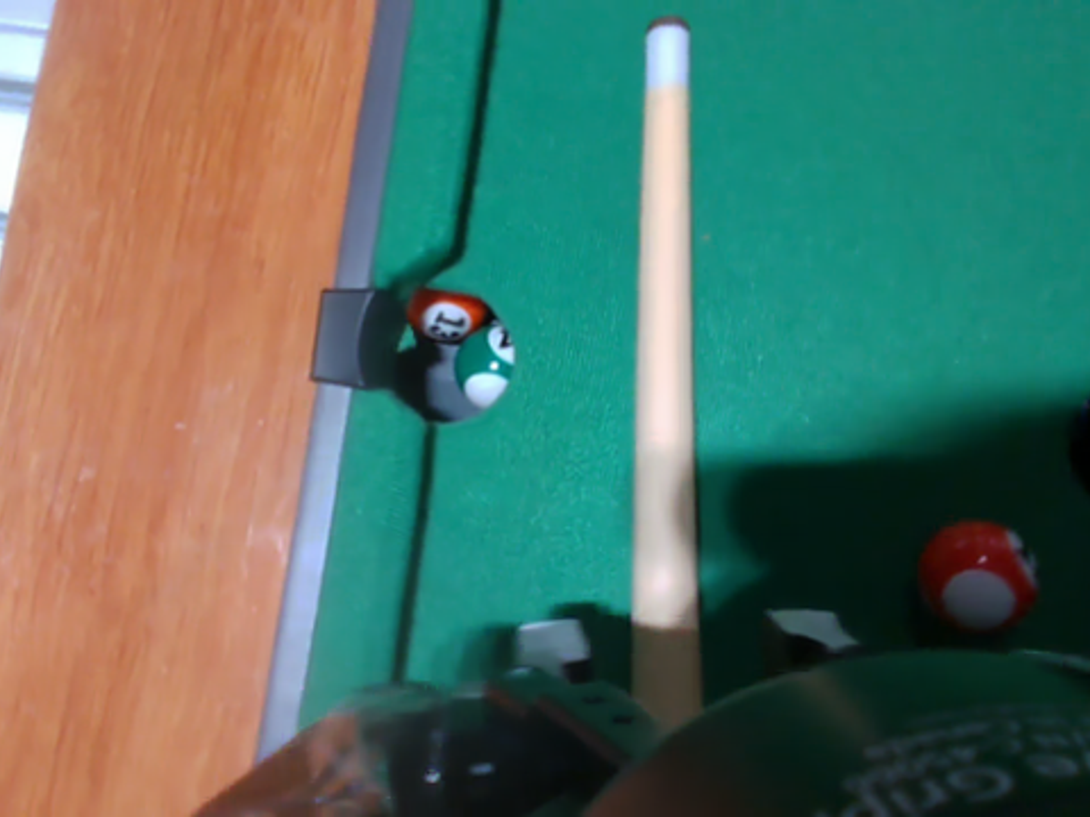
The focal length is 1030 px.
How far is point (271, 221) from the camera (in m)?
0.326
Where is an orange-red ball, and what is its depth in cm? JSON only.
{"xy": [443, 312], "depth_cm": 28.7}
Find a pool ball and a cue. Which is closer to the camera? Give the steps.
Pool ball: pixel (975, 575), depth: about 22.8 cm
Cue: pixel (666, 341), depth: about 25.6 cm
Depths: 22.8 < 25.6
Answer: pool ball
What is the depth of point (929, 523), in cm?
25.2
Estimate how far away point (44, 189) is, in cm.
33.1
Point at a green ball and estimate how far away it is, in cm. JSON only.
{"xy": [480, 361], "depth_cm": 28.6}
